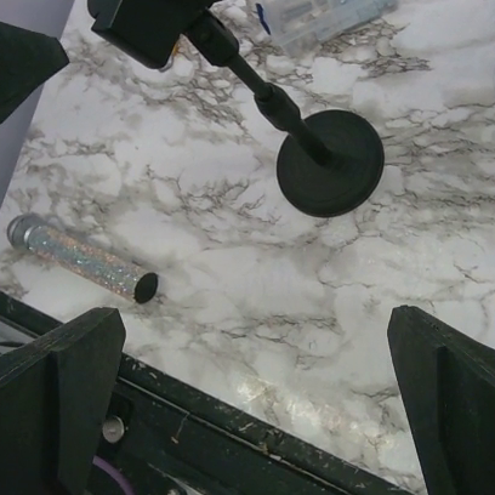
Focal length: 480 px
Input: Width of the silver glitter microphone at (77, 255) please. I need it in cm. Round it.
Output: 4 cm
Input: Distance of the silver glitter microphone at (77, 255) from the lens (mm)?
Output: 560 mm
